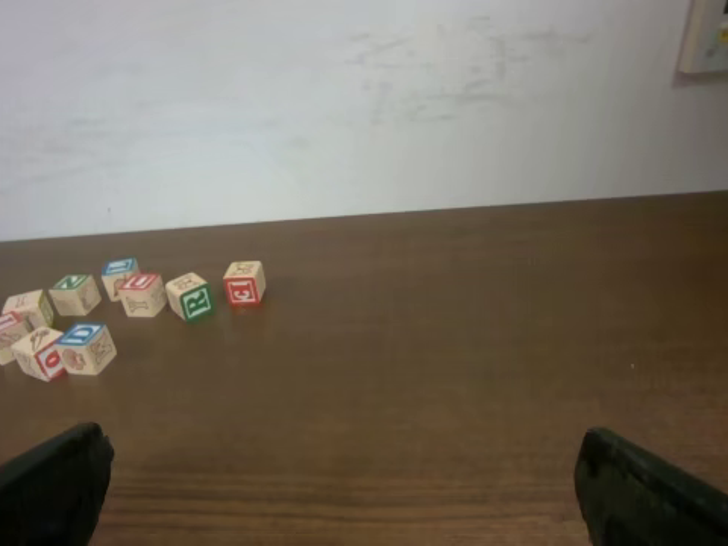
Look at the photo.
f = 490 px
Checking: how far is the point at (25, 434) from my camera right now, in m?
0.331 metres from the camera.
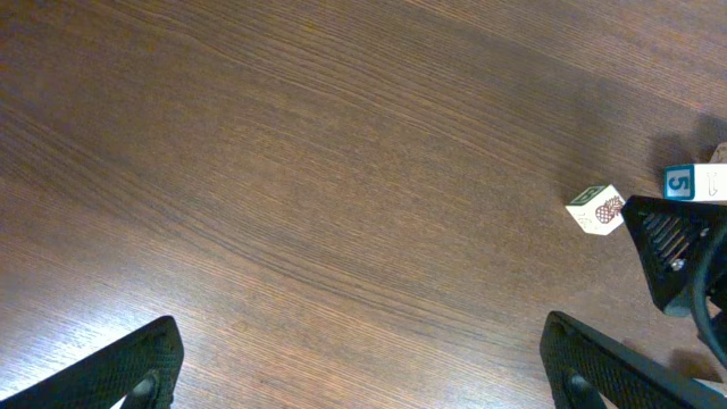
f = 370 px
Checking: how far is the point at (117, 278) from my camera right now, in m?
0.329 metres from the camera.
